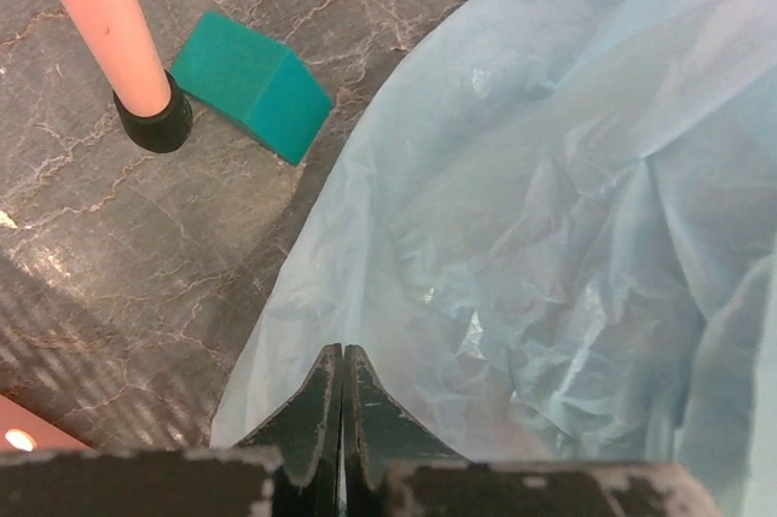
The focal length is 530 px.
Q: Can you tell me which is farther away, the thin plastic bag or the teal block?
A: thin plastic bag
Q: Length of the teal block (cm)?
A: 4.8
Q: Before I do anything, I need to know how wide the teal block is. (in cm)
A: 2.6
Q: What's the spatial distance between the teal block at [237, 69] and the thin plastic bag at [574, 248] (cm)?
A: 12.3
